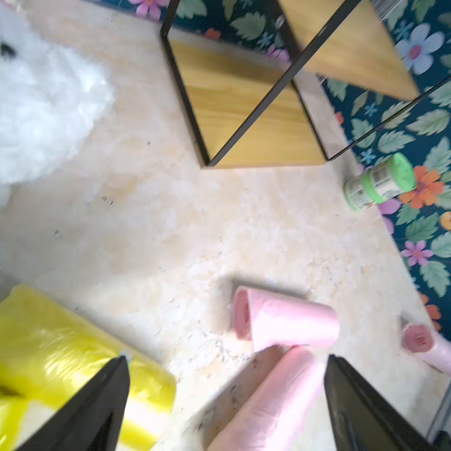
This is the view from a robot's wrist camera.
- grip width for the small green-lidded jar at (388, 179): 6.5 centimetres.
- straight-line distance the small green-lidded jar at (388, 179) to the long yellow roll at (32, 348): 52.5 centimetres.
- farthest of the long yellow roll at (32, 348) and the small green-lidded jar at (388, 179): The small green-lidded jar.
